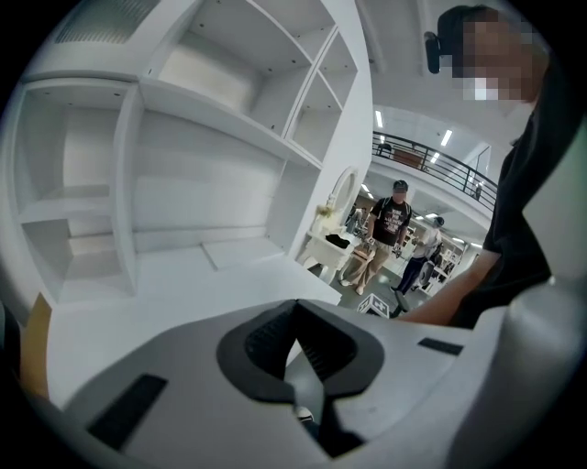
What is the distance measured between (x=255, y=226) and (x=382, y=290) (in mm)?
2751

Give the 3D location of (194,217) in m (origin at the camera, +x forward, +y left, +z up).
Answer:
(0.516, 0.423, 0.074)

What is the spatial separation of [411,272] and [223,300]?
2999 mm

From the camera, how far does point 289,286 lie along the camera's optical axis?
0.567m

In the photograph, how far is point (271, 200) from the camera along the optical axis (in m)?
0.813

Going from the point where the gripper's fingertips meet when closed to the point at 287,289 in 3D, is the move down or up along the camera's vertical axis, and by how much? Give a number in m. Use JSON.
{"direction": "down", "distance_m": 0.173}

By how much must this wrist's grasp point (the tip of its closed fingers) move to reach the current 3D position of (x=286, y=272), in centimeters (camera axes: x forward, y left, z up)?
(54.1, 4.3, -12.9)

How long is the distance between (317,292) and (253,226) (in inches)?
19.77

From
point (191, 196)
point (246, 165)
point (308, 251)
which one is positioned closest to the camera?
point (191, 196)

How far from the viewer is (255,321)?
74mm

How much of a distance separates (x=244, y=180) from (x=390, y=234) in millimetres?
1760

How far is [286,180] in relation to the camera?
748 mm

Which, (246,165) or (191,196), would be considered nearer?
(191,196)

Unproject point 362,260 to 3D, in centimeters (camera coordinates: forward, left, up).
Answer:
(154.8, -82.7, -31.2)

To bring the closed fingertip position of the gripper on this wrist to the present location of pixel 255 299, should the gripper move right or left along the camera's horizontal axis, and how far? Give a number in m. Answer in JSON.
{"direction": "left", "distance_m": 0.140}

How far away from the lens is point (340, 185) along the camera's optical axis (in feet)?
4.484

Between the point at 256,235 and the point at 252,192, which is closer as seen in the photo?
the point at 252,192

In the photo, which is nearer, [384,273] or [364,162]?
[364,162]

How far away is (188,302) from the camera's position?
1.057ft

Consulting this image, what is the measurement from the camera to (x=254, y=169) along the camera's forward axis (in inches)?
24.74

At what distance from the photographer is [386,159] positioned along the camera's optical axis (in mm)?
3021

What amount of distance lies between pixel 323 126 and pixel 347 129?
0.692 meters

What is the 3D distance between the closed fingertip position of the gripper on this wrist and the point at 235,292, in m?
0.412

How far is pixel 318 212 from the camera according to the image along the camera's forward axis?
135.1 cm

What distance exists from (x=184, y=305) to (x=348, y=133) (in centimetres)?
160.8

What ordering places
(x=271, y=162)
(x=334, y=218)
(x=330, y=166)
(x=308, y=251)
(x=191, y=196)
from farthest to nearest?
(x=334, y=218)
(x=308, y=251)
(x=330, y=166)
(x=271, y=162)
(x=191, y=196)

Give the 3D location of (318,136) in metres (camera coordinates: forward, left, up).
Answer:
(0.593, -0.123, 0.490)
